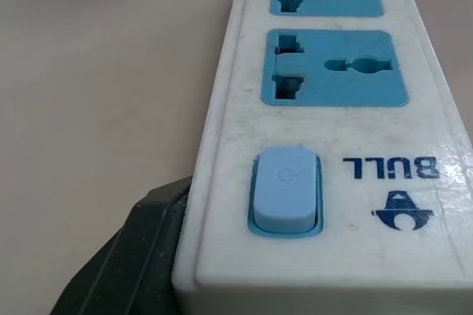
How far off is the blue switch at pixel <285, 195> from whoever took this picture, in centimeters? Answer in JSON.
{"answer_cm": 7.6}
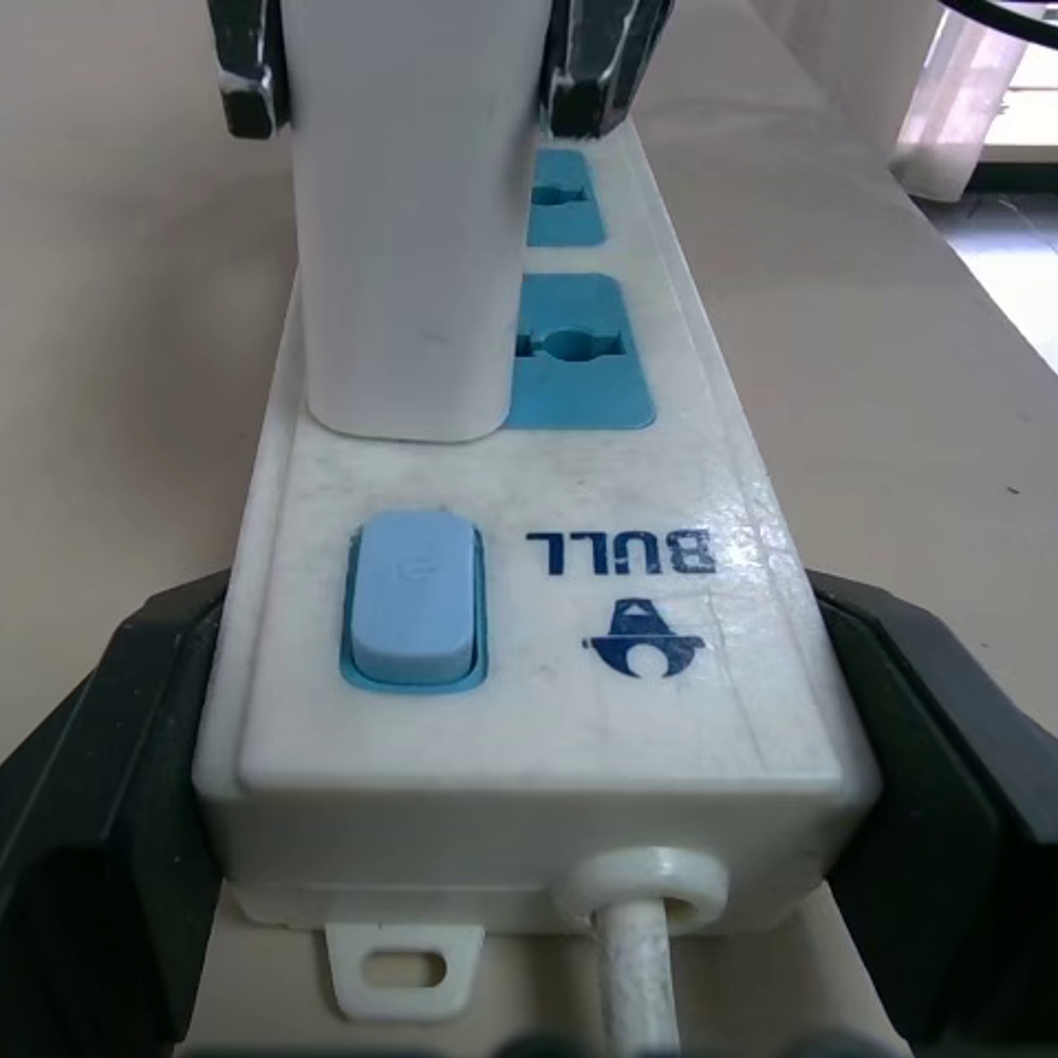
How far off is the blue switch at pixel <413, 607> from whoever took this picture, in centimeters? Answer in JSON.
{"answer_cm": 7.9}
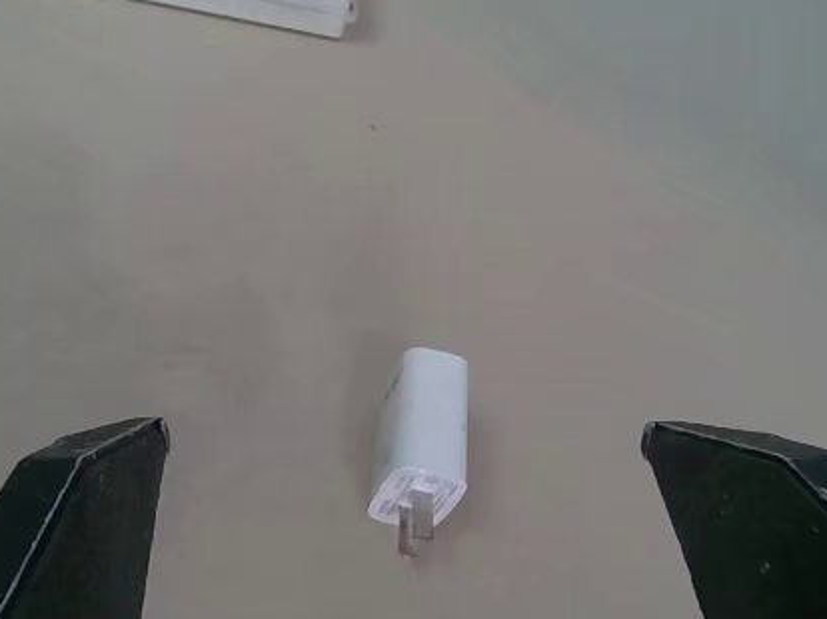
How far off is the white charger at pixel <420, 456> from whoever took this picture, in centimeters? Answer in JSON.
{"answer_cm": 23.8}
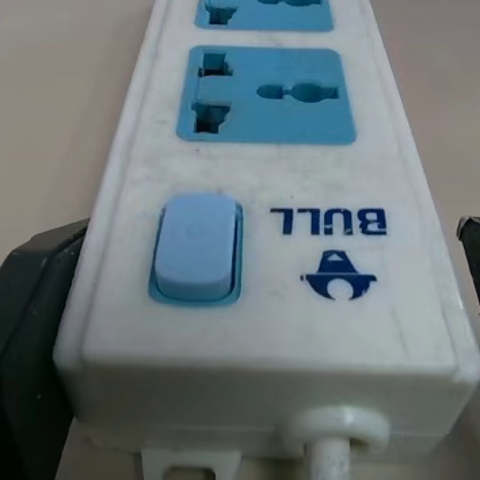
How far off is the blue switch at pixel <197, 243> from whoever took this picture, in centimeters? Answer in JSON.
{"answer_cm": 7.5}
